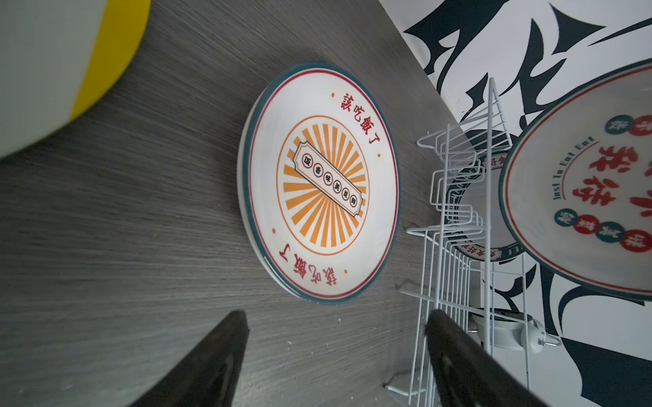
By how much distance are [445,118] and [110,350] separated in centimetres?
59.9

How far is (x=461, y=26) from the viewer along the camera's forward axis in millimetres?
399

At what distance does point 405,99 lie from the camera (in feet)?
1.246

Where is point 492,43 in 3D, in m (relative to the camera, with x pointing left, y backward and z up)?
(-0.297, -0.421, 0.265)

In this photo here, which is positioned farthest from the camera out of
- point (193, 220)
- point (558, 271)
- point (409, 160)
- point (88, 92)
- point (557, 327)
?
point (557, 327)

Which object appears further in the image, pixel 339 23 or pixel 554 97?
pixel 554 97

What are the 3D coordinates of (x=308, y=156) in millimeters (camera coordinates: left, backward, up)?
(22, -207, 34)

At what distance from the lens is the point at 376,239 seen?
0.261 metres

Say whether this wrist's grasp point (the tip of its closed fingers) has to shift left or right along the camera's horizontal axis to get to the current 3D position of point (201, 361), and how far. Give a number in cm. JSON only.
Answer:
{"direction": "left", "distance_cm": 4.1}

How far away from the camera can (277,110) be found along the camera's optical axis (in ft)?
0.576

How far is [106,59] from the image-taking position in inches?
4.53

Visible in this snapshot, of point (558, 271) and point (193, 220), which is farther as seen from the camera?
point (558, 271)

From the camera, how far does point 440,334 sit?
78 mm

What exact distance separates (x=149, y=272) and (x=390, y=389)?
1.015ft

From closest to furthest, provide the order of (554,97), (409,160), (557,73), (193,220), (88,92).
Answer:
(88,92) → (193,220) → (409,160) → (557,73) → (554,97)

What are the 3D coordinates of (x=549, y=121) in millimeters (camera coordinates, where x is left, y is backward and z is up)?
(-246, -257, 79)

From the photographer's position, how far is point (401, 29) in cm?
41.2

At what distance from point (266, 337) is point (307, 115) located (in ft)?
0.581

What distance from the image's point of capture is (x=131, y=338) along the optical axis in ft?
0.403

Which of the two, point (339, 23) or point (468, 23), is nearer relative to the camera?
point (339, 23)

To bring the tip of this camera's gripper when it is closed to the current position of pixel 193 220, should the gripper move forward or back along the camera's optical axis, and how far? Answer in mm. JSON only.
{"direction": "forward", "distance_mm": 52}

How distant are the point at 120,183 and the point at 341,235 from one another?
0.560 feet

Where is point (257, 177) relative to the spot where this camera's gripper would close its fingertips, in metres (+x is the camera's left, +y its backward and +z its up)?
(0.053, -0.065, 0.063)

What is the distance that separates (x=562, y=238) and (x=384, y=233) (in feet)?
0.592

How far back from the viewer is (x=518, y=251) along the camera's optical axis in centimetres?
33.0

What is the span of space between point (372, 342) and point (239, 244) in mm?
209

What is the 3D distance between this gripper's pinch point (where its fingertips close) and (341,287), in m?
0.117
